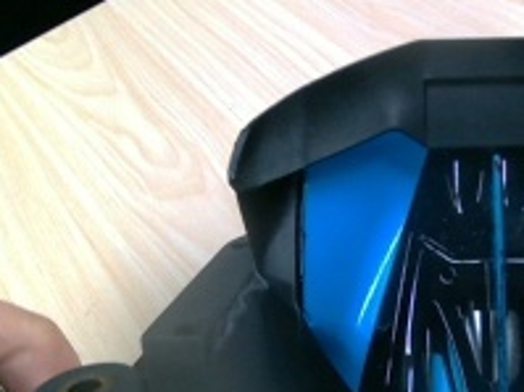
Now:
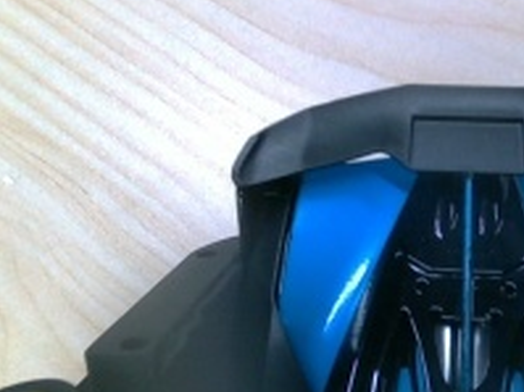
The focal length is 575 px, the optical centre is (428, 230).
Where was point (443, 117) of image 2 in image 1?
moved
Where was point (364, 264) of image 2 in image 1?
moved
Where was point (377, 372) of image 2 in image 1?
moved
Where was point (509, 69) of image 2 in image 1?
out of view
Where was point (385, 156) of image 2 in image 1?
moved
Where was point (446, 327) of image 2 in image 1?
moved
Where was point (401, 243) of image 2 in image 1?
moved
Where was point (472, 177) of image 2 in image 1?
moved
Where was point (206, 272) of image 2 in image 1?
on the gripper
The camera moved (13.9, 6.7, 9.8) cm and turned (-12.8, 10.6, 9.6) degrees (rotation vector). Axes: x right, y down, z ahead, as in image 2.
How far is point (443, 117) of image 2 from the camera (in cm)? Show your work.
Match in image 1: it moved, so can't triangulate
Estimated depth ≈ 7.4 cm
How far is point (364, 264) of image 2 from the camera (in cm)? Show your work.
Match in image 1: it moved, so can't triangulate
Estimated depth ≈ 7.4 cm
